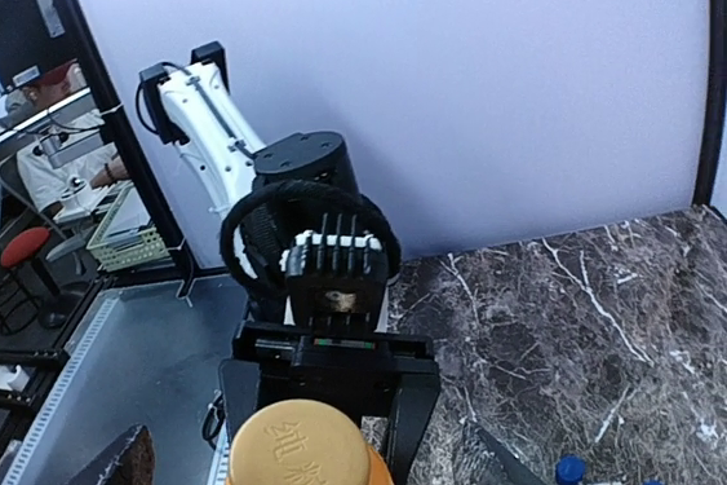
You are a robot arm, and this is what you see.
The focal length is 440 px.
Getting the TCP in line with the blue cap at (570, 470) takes 27.0 cm to the right and 28.4 cm down.
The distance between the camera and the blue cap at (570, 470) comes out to 34.4 cm.
